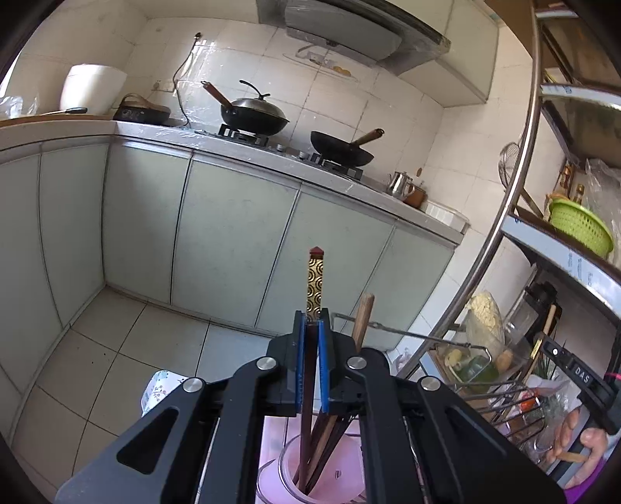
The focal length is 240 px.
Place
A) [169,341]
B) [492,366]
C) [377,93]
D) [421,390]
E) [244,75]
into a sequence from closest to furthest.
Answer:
[421,390] → [492,366] → [169,341] → [244,75] → [377,93]

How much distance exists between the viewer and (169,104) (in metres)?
0.980

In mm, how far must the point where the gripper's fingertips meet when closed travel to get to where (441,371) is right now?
511

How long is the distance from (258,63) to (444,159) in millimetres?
1200

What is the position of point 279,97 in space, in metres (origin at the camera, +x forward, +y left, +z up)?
(1.091, 0.171, 0.869)

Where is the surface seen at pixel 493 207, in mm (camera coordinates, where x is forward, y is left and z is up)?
(800, -793, 214)

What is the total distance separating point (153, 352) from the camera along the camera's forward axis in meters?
0.726

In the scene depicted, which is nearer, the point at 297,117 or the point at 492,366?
the point at 492,366

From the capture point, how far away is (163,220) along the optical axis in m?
0.755

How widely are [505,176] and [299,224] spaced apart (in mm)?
671

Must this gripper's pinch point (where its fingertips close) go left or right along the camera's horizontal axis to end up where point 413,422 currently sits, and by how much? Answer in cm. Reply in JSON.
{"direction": "right", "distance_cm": 3.3}

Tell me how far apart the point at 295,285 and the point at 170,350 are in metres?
0.582

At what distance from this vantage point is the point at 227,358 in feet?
2.875

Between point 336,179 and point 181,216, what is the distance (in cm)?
56.5

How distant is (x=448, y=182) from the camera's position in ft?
3.618

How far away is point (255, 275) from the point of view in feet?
2.969

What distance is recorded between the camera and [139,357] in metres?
0.670

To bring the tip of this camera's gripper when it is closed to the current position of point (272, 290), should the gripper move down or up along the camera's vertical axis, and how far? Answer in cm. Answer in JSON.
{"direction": "down", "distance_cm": 10.1}

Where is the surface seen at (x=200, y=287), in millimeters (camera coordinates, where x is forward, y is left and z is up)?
(899, 450, -129)

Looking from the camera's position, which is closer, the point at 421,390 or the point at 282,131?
the point at 421,390

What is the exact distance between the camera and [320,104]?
3.733 feet

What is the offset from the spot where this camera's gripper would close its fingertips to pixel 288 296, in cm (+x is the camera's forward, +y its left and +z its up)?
(83.9, 9.0, -12.8)

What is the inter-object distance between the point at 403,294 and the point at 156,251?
1.089m

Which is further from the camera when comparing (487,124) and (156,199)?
(487,124)

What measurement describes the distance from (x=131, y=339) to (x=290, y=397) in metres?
1.002

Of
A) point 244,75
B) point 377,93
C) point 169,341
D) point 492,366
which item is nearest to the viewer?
point 492,366

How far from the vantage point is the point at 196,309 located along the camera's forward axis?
0.946m
